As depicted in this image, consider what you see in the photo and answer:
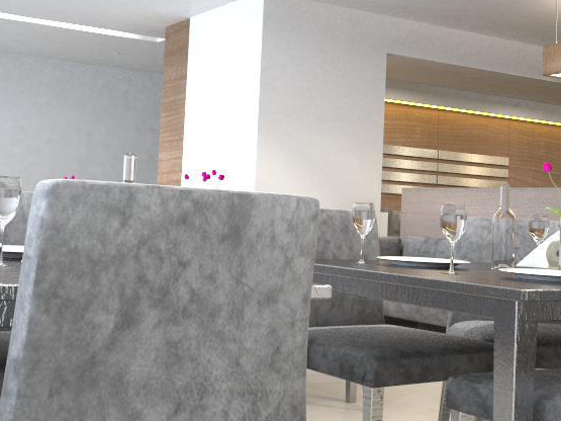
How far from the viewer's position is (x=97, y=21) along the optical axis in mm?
8377

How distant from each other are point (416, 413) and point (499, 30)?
5316 mm

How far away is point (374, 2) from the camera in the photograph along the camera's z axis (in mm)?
7185

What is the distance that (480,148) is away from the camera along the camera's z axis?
32.8 ft

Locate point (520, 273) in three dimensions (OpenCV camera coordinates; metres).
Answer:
(0.46, 0.12, 1.75)

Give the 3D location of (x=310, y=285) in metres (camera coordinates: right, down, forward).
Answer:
(0.04, 0.10, 1.15)

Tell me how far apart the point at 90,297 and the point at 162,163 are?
7.51 m

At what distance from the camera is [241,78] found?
719 centimetres

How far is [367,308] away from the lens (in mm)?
2463

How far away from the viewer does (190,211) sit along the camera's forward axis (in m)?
1.02

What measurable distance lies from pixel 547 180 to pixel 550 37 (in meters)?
2.73

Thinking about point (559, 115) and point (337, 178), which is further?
point (559, 115)

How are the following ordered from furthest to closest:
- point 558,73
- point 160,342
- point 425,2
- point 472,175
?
point 472,175
point 425,2
point 558,73
point 160,342

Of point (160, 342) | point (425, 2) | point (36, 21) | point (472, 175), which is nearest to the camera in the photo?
point (160, 342)

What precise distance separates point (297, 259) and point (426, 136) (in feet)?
28.3

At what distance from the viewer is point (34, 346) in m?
0.93

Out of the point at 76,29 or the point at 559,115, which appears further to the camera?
the point at 559,115

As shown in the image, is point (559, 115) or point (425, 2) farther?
point (559, 115)

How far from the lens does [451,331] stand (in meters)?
2.68

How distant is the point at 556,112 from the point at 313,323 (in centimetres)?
874

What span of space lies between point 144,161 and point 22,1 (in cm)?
389

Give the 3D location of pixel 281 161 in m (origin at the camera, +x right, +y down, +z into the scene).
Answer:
(0.01, -0.39, 7.07)

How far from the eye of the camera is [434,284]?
5.34ft
